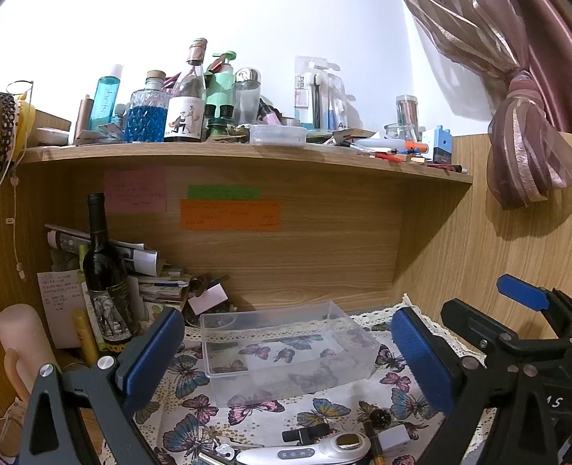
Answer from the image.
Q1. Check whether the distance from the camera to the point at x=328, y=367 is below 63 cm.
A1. Yes.

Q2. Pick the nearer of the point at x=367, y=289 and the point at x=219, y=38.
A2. point at x=219, y=38

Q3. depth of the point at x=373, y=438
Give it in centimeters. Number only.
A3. 22.3

